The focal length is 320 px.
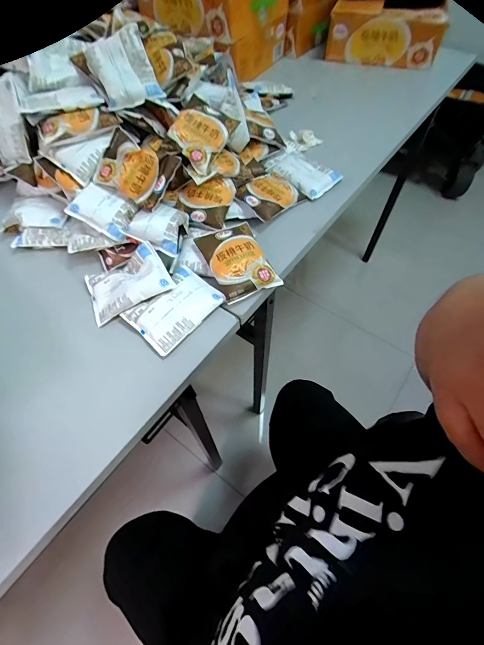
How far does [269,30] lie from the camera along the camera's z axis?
0.89 metres

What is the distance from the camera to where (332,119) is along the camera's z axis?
109.6 centimetres

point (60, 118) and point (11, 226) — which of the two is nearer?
point (60, 118)

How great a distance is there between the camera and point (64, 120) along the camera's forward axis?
0.50 meters

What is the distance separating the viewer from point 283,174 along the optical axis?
0.64 meters

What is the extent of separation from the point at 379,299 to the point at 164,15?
57.08 inches

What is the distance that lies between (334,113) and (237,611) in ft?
4.19

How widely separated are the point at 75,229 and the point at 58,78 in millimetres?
253

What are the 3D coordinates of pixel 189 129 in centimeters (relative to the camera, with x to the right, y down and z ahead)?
(-8.7, -32.3, 53.8)

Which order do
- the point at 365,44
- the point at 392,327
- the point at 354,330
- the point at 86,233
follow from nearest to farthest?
the point at 86,233 → the point at 365,44 → the point at 354,330 → the point at 392,327

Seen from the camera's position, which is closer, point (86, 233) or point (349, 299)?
point (86, 233)

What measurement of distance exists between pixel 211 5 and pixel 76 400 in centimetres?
90.6

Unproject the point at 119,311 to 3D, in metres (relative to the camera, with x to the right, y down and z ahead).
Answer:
(-0.181, -0.017, 0.475)

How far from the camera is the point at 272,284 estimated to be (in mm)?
505

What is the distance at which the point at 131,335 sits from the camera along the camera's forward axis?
18.64 inches

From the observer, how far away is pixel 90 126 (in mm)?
509

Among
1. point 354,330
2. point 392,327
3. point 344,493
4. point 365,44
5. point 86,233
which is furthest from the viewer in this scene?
point 392,327

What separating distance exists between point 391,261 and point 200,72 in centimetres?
120.8

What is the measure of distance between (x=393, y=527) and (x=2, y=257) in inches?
26.40

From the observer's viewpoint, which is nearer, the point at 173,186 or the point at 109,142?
the point at 109,142

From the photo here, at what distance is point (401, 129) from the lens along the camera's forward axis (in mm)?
929

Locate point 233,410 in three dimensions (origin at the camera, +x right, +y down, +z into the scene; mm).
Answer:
(-29, 324, 1181)

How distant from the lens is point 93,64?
522 mm
